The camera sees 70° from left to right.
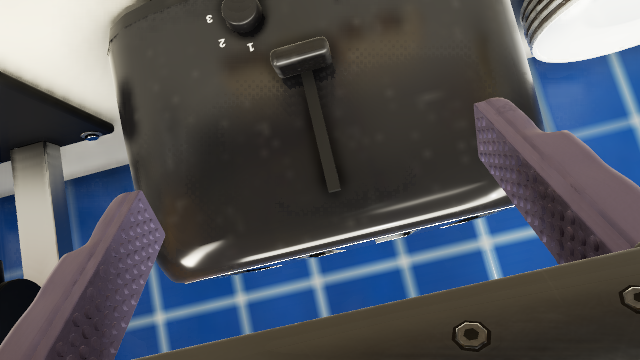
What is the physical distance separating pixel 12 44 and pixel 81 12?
0.205 ft

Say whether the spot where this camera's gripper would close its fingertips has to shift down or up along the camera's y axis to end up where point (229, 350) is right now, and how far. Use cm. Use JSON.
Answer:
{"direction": "down", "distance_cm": 2.7}

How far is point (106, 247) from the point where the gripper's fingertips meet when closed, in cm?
6.5

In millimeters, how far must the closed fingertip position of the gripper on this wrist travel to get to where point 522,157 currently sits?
67

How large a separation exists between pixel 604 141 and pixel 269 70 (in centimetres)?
48.6

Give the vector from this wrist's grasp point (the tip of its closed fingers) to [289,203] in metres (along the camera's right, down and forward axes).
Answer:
(-0.015, 0.016, 0.118)

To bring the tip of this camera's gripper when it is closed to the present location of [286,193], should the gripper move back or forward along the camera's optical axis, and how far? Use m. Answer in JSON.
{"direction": "forward", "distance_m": 0.118}

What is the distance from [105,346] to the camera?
0.375ft

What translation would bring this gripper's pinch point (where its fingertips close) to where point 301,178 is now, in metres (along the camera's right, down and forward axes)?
(-0.007, 0.001, 0.118)

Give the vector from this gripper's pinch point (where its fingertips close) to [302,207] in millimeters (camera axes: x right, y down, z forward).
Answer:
(-7, 19, 117)

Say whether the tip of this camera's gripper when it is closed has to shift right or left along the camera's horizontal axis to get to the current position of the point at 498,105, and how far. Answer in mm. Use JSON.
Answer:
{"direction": "right", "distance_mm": 56}

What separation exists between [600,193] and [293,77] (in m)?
0.21

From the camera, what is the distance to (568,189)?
0.315 ft

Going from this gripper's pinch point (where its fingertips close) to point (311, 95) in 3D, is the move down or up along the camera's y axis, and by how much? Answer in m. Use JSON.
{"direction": "up", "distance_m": 0.048}

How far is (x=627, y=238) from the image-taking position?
0.08 m

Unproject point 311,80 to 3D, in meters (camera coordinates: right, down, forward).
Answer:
(-0.005, -0.060, 0.274)

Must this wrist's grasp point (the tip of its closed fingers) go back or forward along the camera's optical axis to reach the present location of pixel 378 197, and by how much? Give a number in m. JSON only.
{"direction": "forward", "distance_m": 0.113}

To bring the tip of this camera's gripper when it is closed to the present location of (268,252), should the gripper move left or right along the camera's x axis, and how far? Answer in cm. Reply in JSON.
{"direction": "left", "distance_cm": 2.8}

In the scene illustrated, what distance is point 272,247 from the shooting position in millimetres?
274

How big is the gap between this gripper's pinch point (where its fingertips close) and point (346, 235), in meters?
0.12
